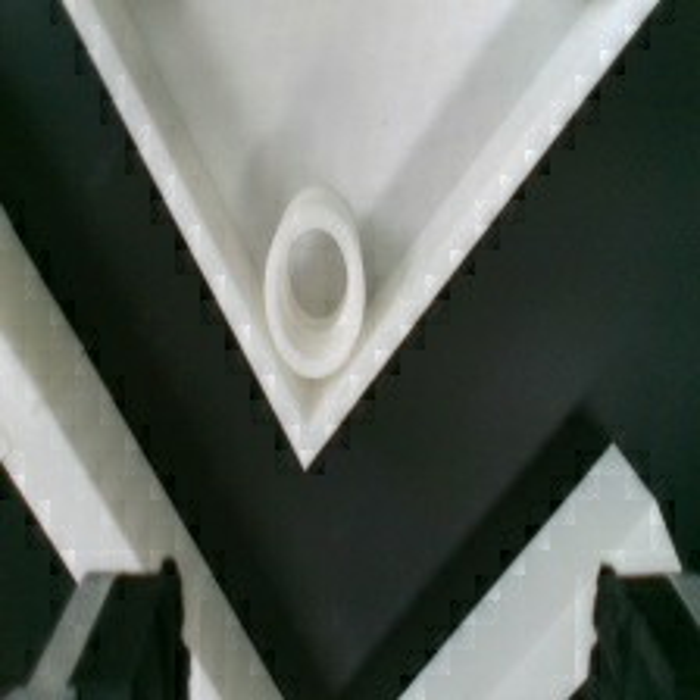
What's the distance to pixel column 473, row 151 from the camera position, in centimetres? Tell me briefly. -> 17.8 cm.
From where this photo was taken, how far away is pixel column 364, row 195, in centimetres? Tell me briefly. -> 18.0 cm.
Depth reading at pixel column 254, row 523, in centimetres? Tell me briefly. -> Estimated at 20.0 cm.
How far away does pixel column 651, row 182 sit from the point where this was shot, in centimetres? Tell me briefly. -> Around 18.8 cm.
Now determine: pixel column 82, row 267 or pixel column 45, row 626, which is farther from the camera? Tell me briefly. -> Pixel column 45, row 626 sits farther back.
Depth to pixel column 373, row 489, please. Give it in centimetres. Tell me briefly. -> Roughly 20.0 cm.
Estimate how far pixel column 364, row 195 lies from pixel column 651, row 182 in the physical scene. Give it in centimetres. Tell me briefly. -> Somewhere around 11.0 cm.
